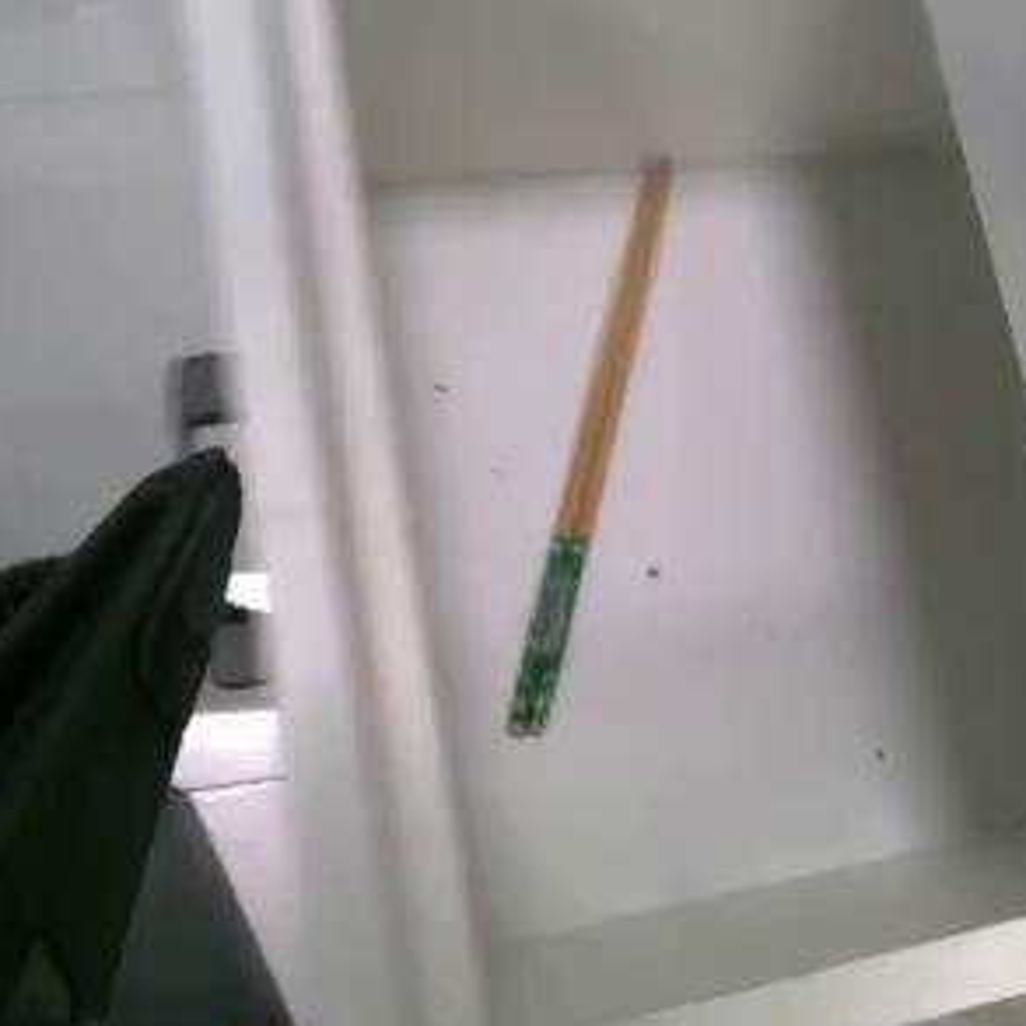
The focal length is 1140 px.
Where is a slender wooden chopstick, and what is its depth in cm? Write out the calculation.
Position in the image: (639, 267)
Edges: (524, 733), (660, 161)
Apparent size = √((660 - 524)² + (733 - 161)²) = 588 px
Physical size ≈ 22.5 cm
Depth = focal length × physical size / apparent size = 1140 × 22.5 / 588 = 43.6 cm
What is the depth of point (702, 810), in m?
0.41
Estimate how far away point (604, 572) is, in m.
0.42
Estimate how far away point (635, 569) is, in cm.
42.0
